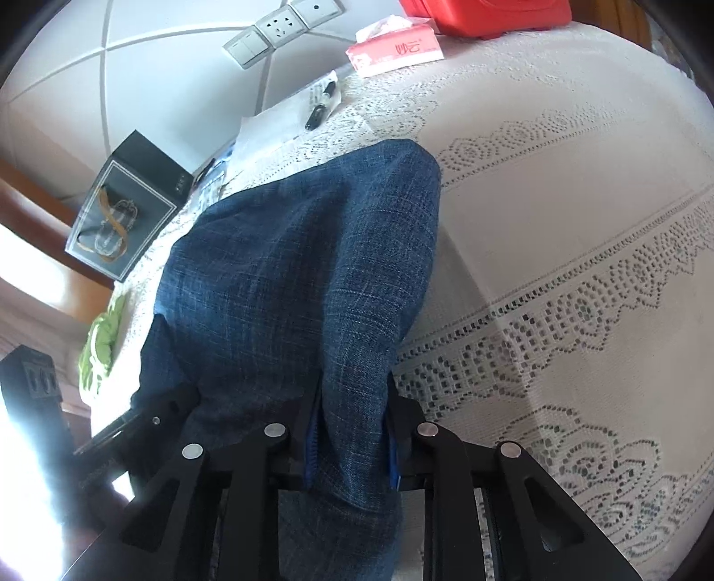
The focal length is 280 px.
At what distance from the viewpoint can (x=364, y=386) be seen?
0.09 meters

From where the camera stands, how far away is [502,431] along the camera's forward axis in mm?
93

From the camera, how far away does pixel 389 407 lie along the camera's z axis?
92 millimetres

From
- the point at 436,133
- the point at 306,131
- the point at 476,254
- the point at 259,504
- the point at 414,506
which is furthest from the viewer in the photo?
the point at 306,131

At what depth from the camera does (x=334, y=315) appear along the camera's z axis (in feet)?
0.33

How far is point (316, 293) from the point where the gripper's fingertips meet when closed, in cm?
4.5

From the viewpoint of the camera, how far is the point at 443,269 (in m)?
0.13

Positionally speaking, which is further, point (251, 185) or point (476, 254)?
point (251, 185)

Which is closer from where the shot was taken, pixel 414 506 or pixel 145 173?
pixel 414 506

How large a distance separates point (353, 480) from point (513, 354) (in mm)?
83

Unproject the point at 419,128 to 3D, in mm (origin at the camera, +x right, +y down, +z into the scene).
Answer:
(54, -142, 185)

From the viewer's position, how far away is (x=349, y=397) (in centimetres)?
9.0

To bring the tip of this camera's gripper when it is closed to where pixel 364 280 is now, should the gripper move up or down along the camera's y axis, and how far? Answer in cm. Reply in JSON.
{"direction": "up", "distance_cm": 4.5}

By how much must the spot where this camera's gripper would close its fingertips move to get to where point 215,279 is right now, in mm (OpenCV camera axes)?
(-79, -51, 14)

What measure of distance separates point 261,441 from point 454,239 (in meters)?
0.13

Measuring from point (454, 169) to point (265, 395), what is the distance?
174 mm

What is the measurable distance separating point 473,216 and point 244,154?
0.33 meters

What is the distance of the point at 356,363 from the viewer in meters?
0.09

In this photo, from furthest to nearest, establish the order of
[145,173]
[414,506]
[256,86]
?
[256,86] → [145,173] → [414,506]

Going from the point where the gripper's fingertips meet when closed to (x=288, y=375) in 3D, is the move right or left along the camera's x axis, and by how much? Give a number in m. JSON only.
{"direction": "left", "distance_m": 0.032}

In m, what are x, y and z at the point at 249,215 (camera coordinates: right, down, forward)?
(-0.068, -0.059, 0.167)

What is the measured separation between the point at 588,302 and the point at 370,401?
10.8 centimetres

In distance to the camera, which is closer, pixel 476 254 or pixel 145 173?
pixel 476 254

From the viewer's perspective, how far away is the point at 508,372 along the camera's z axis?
4.00 inches

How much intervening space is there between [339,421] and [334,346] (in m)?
0.03

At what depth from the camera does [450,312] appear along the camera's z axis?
0.12 metres

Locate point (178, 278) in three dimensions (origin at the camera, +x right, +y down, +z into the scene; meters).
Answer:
(-0.115, -0.017, 0.156)
